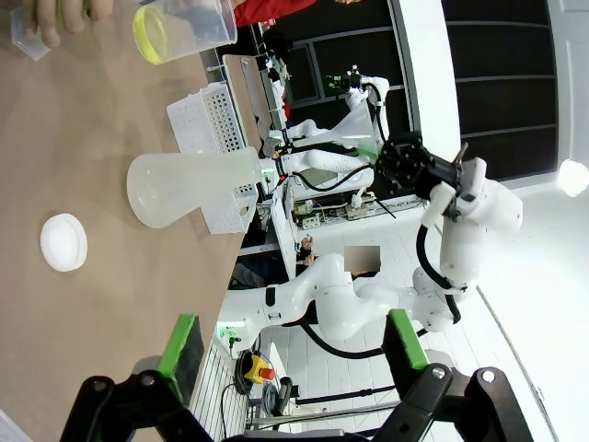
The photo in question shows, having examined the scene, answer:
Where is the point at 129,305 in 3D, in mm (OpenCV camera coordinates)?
(-189, 90, 346)

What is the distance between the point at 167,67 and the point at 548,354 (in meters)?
3.438

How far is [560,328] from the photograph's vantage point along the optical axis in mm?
2424

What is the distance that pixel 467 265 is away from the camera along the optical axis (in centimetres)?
56.2

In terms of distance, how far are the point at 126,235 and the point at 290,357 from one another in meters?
3.182

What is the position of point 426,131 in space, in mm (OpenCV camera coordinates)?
(1822, -1308, 4177)

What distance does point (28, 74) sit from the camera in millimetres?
219

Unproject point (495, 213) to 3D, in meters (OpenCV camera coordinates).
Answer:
(0.360, -0.025, 0.518)

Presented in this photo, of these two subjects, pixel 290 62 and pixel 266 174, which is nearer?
pixel 266 174

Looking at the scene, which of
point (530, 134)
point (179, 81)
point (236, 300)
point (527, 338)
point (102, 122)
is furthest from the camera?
point (530, 134)

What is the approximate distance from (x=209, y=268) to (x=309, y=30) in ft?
13.515

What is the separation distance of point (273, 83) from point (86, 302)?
376.4cm

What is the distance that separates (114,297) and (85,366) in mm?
91

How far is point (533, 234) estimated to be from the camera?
3637mm

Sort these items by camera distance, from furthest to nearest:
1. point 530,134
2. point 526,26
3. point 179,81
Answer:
point 530,134
point 526,26
point 179,81

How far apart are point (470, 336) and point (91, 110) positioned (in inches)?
133.41

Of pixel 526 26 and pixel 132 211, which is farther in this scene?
pixel 526 26

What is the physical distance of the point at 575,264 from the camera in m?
2.959

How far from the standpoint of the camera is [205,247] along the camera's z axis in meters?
0.614

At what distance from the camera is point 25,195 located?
0.714ft

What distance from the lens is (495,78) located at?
3.785 metres

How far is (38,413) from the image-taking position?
0.174 meters
